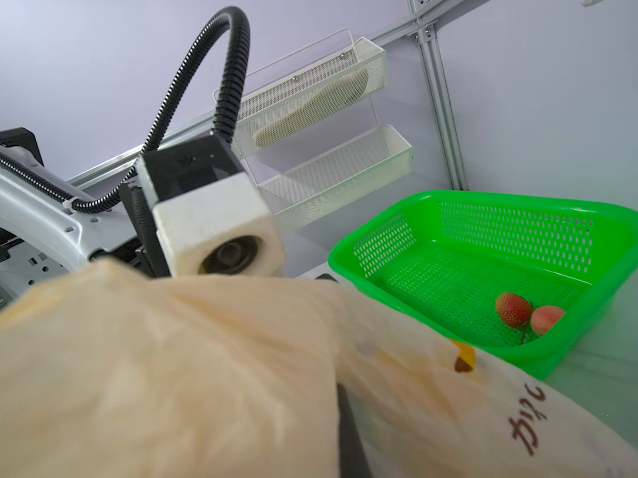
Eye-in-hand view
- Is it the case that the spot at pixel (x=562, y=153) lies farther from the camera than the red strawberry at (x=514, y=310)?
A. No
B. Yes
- B
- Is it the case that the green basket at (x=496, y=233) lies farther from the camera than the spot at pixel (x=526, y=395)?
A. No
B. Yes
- B
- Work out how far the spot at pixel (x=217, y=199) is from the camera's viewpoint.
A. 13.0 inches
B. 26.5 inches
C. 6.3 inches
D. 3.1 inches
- D
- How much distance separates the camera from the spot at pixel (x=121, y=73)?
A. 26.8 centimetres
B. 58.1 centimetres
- B
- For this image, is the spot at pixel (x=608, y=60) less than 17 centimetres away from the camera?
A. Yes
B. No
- B
